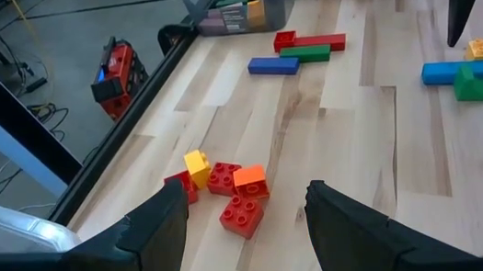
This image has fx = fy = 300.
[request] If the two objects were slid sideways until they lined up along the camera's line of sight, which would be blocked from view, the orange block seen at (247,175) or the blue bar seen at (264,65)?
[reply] the blue bar
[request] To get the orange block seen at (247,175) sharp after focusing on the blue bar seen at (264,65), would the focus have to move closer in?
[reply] yes
